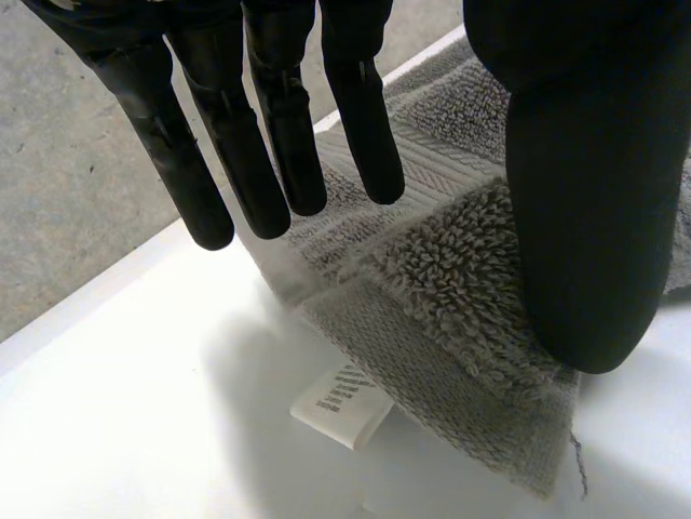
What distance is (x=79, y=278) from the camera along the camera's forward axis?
48.5 cm

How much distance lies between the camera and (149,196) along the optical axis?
1.674 ft

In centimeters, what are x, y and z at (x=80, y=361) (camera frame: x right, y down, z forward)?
(-22.1, 8.2, 34.9)

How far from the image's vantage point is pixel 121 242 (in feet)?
1.645

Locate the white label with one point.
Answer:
[340, 407]

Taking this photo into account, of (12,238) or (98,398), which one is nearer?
(98,398)

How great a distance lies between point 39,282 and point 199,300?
0.795 feet

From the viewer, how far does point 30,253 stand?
1.504 feet

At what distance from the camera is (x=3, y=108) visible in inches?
16.82

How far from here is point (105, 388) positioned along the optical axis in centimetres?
31.0

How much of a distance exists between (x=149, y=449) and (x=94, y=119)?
0.384 meters

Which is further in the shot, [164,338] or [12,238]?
[12,238]

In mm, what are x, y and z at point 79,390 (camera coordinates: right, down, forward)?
(-203, 97, 319)

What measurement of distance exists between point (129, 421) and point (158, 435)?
33 mm

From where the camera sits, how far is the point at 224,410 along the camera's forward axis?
253mm

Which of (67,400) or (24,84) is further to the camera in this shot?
(24,84)

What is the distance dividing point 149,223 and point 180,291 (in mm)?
177

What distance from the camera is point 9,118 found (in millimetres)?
431
